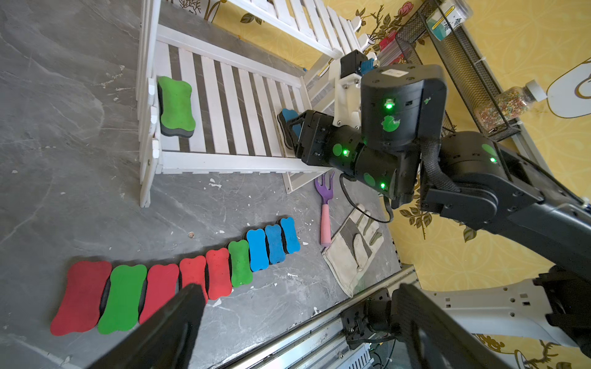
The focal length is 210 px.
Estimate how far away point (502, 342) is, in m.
0.566
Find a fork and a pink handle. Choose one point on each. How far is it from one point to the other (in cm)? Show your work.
Fork: at (325, 191), depth: about 58.8 cm
Pink handle: at (325, 220), depth: about 53.4 cm
Offset across the image: about 6.9 cm
Depth offset = 58.8 - 53.4 = 5.4 cm
Straight-line distance = sqrt(offset across the image^2 + depth offset^2) = sqrt(6.9^2 + 5.4^2) = 8.8 cm
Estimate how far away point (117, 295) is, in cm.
26.5
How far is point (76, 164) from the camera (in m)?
0.292
